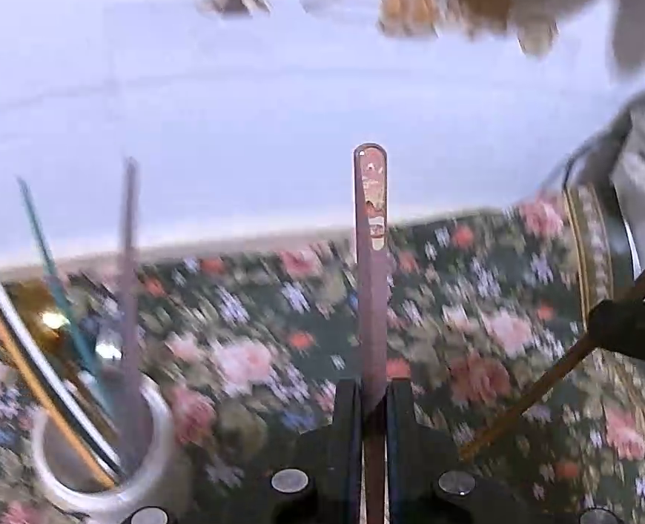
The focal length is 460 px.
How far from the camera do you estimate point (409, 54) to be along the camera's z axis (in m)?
0.36

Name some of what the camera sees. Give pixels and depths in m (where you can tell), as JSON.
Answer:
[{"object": "floral tablecloth", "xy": [523, 334], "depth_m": 0.425}, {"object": "pink chopstick", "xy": [371, 260]}]

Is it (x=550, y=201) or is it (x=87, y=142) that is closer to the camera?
(x=87, y=142)

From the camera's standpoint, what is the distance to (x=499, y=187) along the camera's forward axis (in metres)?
0.50

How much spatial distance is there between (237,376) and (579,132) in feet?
1.50

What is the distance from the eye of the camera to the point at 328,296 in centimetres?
44.3

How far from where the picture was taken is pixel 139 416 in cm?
25.0

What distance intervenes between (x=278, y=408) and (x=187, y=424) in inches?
2.96

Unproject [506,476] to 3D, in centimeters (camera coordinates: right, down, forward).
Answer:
(13.9, 16.7, 30.4)

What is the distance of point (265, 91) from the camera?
0.36m

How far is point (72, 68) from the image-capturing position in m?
0.30

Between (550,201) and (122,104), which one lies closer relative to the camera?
(122,104)

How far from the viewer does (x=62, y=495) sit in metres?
0.20

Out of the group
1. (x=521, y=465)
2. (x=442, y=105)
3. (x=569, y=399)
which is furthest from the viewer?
(x=442, y=105)

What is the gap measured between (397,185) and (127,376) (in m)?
0.32

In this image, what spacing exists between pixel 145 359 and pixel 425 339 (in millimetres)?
257

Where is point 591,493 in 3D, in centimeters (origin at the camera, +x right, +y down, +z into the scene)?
(21.6, 19.1, 29.1)

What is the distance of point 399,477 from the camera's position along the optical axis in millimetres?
81
